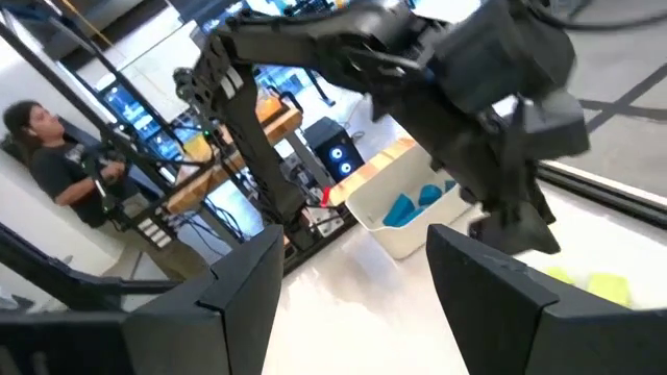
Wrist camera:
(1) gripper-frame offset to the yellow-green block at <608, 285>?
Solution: right: 25.8 cm; down: 15.0 cm; forward: 17.7 cm
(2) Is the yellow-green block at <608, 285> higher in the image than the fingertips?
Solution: no
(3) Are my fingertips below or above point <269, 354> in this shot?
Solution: above
